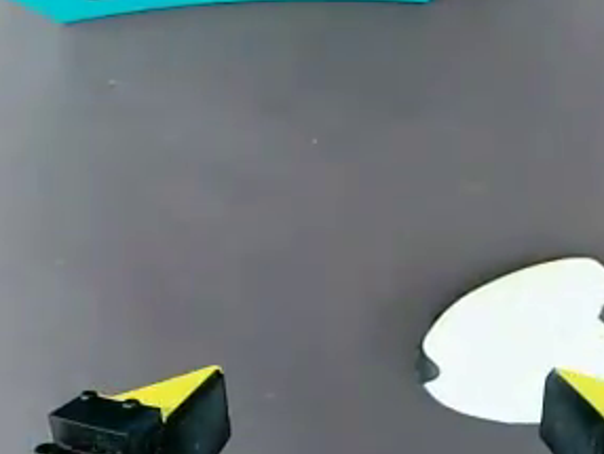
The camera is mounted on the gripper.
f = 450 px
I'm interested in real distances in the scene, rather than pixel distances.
From point [558, 104] to point [374, 452] it is 0.31m.
In camera coordinates, point [374, 452] has a depth of 0.33m.
Depth-wise, point [140, 279] exceeds point [533, 66] by 0.08m.
The camera sees point [32, 79] at a depth of 0.39m.
Point [355, 260] has a depth from the camera of 0.32m.
Relative to the camera, point [60, 191] is deeper than point [558, 104] by 0.11m.
The distance separating point [140, 279] and point [533, 66] is roughly 0.36m.
